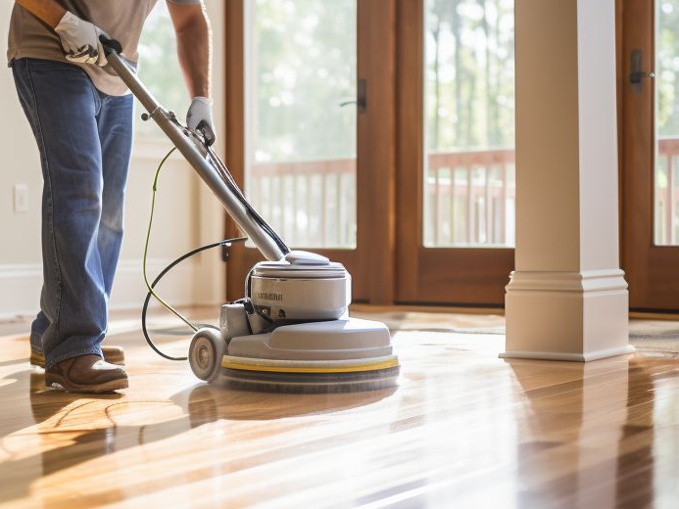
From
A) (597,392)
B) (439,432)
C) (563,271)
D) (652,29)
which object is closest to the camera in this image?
(439,432)

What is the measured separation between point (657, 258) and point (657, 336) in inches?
38.4

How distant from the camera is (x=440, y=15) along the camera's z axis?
4.96 metres

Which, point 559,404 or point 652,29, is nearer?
point 559,404

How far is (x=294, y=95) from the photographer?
5.33m

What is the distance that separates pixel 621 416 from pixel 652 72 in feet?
9.10

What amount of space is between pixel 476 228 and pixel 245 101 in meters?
1.29

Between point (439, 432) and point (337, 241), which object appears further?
point (337, 241)

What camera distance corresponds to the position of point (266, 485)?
4.83ft

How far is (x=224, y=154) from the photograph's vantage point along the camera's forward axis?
5484 mm

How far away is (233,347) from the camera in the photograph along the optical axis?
7.94 feet

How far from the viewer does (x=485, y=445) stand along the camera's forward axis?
1.76m

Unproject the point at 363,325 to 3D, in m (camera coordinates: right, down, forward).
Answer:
(0.05, 0.15, 2.44)

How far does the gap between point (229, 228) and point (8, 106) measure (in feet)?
4.40

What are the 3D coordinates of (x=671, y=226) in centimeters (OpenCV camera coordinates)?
(129, -11, 455)

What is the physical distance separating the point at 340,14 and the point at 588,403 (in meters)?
3.32

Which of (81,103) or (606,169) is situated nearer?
(81,103)

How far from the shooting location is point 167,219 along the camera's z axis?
5326 millimetres

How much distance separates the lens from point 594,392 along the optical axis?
237cm

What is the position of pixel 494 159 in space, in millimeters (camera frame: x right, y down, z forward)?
(645, -399, 4868)

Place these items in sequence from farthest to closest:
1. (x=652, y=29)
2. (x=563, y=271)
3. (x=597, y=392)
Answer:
(x=652, y=29)
(x=563, y=271)
(x=597, y=392)

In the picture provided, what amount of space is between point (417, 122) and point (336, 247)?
683mm

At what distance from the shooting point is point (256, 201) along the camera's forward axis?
17.9 feet
